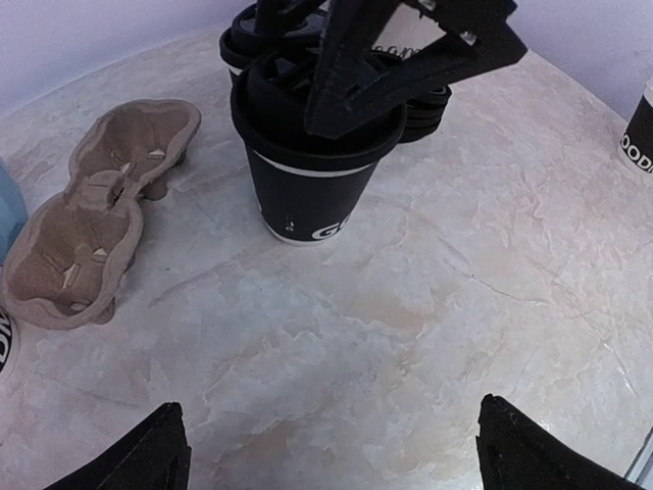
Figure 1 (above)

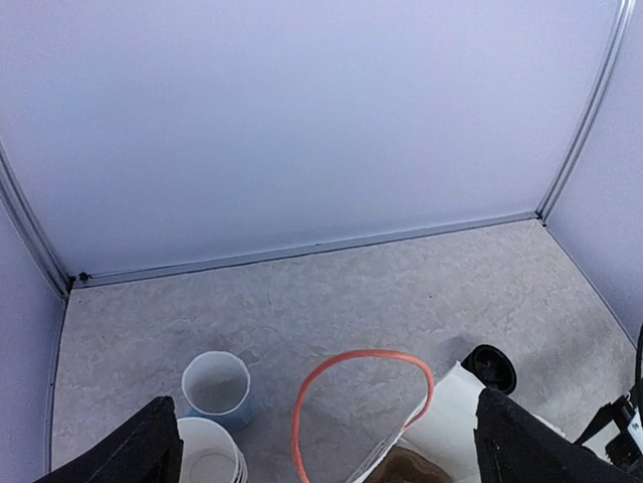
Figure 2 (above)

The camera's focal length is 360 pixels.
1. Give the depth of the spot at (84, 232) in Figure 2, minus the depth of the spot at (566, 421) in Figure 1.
36.2 centimeters
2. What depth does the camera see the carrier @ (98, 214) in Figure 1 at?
21.5 centimeters
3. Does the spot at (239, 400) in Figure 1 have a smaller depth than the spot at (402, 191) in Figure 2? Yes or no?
Yes
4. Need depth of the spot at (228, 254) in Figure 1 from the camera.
24.5 centimeters
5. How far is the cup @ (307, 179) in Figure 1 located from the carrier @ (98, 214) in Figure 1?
15.6 centimeters
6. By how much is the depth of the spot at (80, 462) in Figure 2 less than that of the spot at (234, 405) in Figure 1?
13.4 centimeters
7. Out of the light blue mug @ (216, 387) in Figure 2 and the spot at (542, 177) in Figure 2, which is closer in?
The light blue mug @ (216, 387) in Figure 2
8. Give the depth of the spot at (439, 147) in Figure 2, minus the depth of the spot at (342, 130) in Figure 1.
50.1 centimeters
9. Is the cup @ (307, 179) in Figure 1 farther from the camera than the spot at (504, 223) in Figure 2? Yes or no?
No
